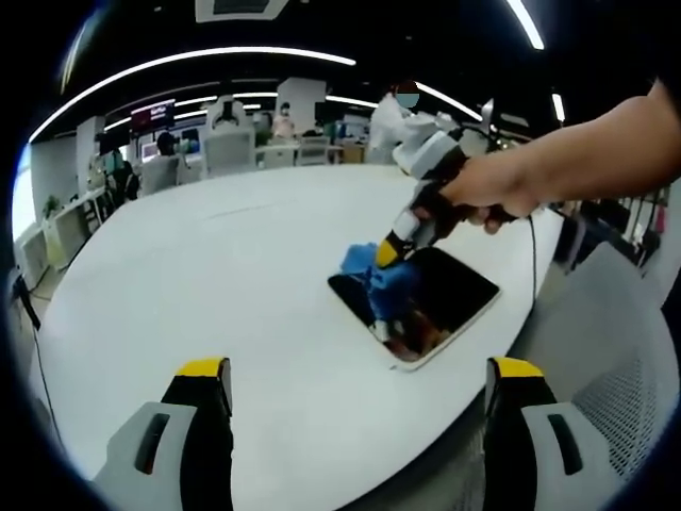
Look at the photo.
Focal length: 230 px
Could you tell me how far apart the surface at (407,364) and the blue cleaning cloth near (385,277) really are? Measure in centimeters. 10.5 cm.
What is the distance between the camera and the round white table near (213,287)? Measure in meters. 0.267 m.
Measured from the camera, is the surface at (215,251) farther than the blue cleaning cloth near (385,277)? Yep.
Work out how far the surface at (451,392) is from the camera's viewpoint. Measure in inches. 6.7 in.
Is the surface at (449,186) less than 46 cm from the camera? Yep.
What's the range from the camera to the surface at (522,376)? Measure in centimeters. 7.0 cm.
